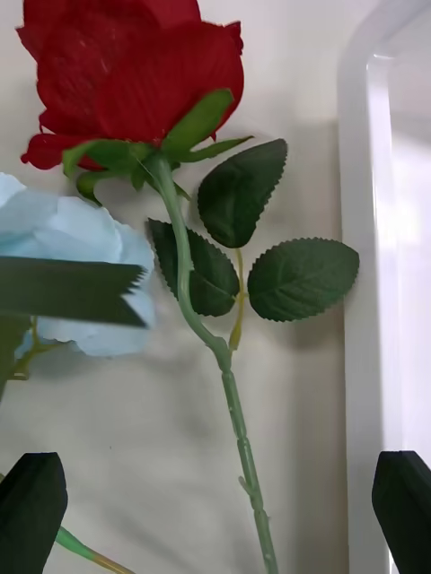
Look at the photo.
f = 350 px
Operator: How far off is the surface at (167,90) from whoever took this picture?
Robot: 4.6 in from the camera.
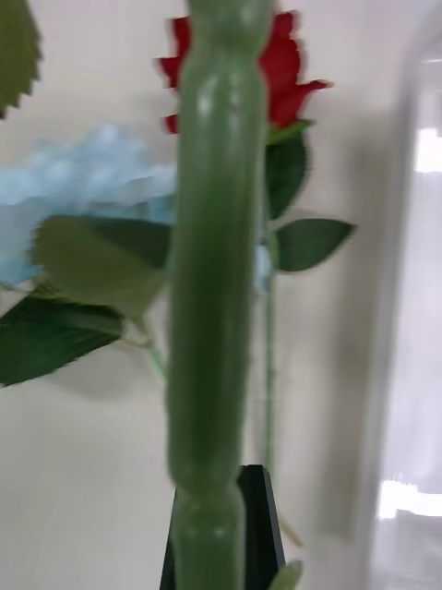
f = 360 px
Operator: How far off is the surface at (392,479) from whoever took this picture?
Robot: 9.4 in from the camera.
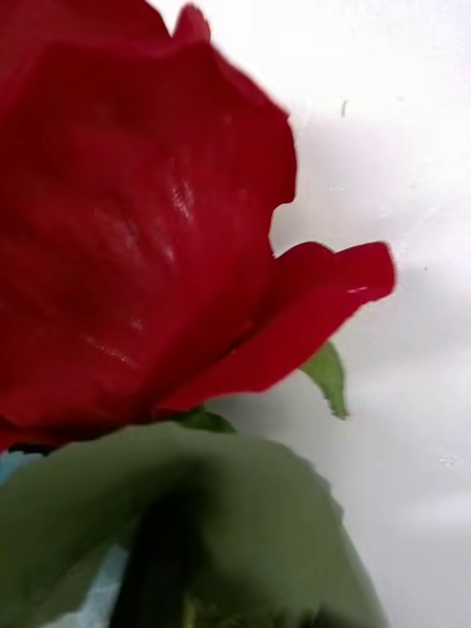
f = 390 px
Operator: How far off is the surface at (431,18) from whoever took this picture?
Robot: 3.0 in from the camera.
